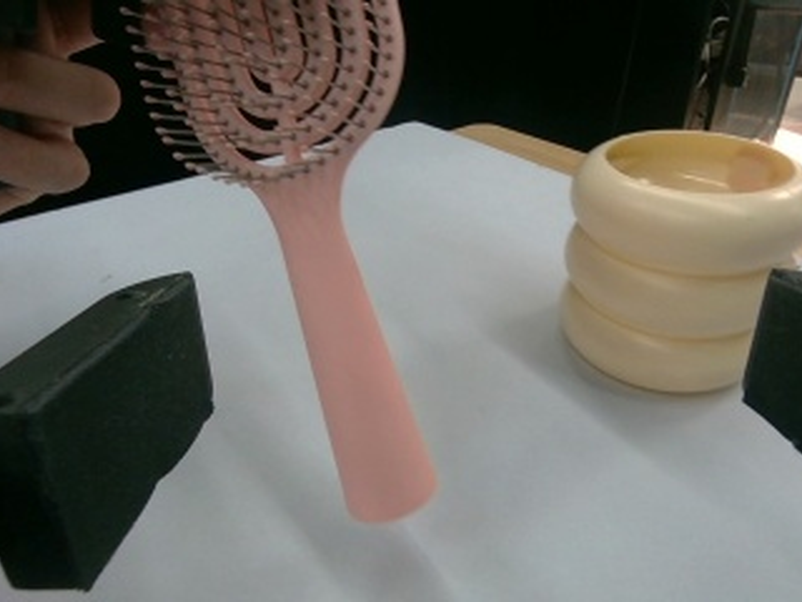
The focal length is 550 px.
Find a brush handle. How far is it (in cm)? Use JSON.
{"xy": [374, 432], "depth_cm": 16.8}
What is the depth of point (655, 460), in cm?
22.8
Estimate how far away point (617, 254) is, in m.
0.23
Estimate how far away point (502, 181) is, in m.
0.48
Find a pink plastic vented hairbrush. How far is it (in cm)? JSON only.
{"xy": [274, 73], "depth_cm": 14.4}
